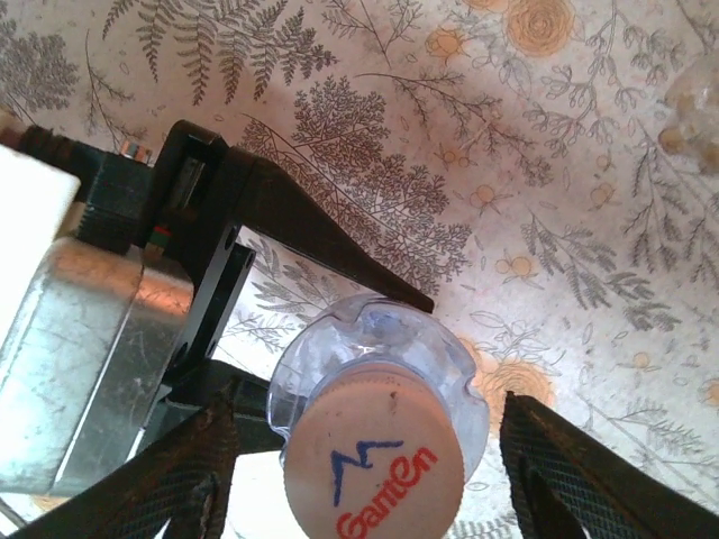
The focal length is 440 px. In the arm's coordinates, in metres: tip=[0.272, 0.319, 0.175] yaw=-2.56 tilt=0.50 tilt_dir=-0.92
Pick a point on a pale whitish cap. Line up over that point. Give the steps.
Pale whitish cap: at (375, 460)
Where the gripper would land: (370, 420)
Gap right in the picture ≈ 0.002 m
Gap up in the picture ≈ -0.005 m
Picture right, in the arm's axes = (cos(yaw), sin(yaw)) = (cos(-2.56), sin(-2.56)) = (-0.836, -0.549)
Picture up, in the arm's axes = (-sin(yaw), cos(yaw)) = (0.549, -0.836)
Move = gap right × picture right + gap up × picture up = 0.002 × (-0.836, -0.549) + (-0.005) × (0.549, -0.836) = (-0.004, 0.003) m
Goal = tip + move = (0.272, 0.319) + (-0.004, 0.003) = (0.268, 0.322) m
Length of the move = √((-0.004)² + 0.003²) = 0.005 m
Lined up before moving (within 0.02 m)? 0.005 < 0.02, so yes
